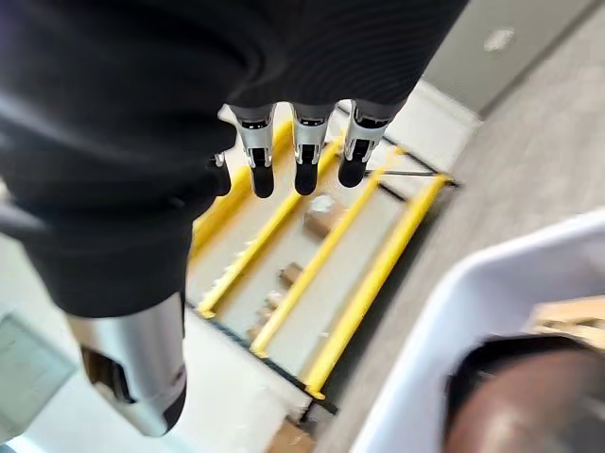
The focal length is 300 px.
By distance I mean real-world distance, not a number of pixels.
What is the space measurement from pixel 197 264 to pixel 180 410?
1428mm

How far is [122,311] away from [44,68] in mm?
44

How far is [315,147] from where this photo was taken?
0.169 meters

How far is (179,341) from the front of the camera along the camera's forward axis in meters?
0.076

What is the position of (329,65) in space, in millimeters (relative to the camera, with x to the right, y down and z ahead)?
(10, -43, 73)

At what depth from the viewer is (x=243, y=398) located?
4.880 ft

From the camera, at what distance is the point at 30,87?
4.0cm

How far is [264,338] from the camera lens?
1411 millimetres

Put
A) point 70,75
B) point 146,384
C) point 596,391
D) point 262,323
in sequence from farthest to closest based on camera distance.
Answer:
point 262,323, point 596,391, point 146,384, point 70,75

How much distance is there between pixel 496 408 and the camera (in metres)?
0.116

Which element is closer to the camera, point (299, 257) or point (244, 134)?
point (244, 134)

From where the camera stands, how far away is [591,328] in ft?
0.408

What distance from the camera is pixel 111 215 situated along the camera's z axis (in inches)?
2.03

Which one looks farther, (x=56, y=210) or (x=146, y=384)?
(x=146, y=384)

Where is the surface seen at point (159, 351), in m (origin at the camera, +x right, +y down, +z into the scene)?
(-0.030, 0.026, 0.070)

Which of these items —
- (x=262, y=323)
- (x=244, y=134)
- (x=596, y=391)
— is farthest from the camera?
(x=262, y=323)

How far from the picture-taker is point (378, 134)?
138 mm

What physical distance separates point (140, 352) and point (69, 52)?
0.057m

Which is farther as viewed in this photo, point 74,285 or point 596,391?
point 596,391

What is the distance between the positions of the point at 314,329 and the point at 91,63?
4.988ft

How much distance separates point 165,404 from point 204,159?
61 millimetres

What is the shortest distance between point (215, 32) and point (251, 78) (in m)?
0.014

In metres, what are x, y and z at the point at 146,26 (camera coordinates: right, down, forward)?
(-0.020, -0.031, 0.043)
